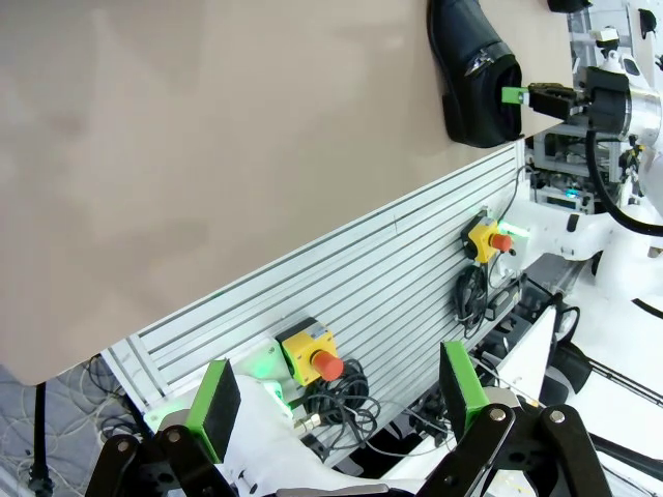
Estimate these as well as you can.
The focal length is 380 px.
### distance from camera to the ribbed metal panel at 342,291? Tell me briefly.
I'd say 65.3 cm.

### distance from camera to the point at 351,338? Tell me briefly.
I'd say 70.3 cm.

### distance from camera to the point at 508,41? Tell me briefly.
I'd say 54.6 cm.

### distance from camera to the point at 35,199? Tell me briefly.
I'd say 22.6 cm.

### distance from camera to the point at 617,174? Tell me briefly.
I'd say 191.9 cm.

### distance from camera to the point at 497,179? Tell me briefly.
I'd say 87.5 cm.

